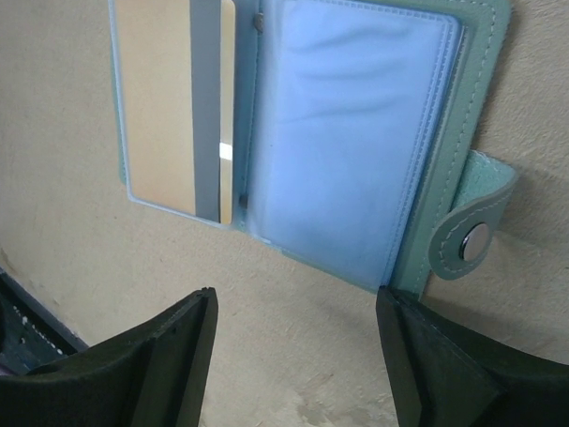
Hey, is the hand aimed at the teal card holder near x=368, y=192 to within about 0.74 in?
no
